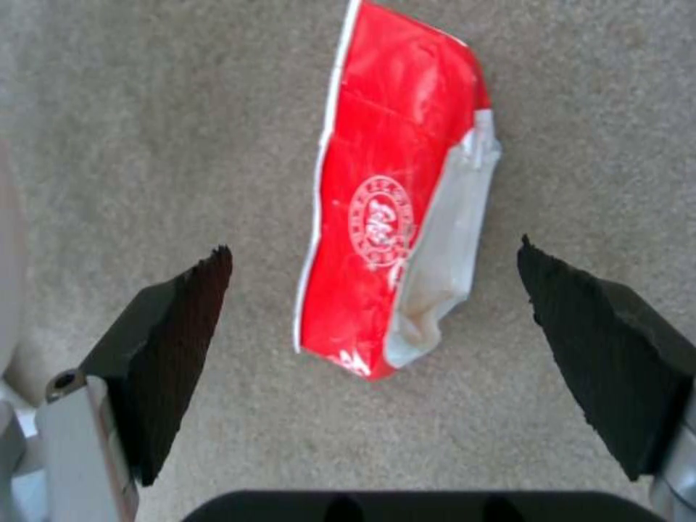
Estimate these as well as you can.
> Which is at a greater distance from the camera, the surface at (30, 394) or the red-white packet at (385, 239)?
the surface at (30, 394)
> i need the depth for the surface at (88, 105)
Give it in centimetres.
27.6 cm
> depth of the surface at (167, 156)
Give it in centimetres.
26.1 cm
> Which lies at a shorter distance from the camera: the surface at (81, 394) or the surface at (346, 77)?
the surface at (81, 394)
